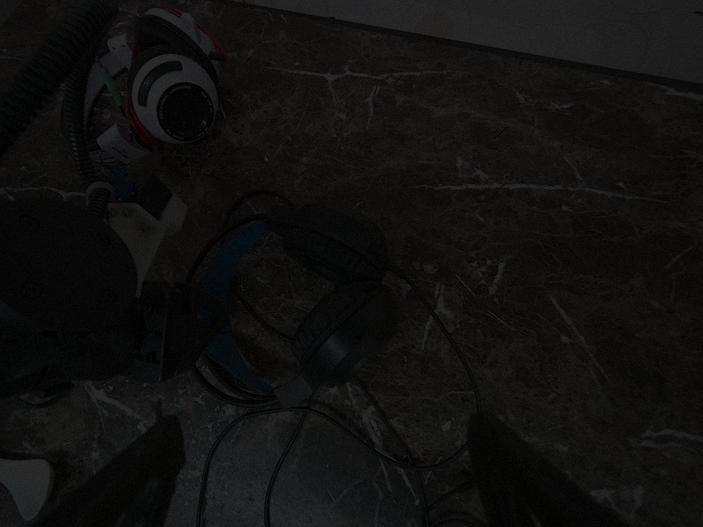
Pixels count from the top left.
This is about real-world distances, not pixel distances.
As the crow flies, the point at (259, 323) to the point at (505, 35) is 50.1 cm.
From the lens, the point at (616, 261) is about 33.8 cm away.
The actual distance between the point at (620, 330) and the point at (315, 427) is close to 31.5 cm.
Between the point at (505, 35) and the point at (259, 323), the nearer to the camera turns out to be the point at (259, 323).
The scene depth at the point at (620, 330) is 31.7 cm.
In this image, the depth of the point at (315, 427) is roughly 29.1 cm.
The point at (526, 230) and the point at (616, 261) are 9.1 cm apart.
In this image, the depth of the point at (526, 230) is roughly 34.8 cm.
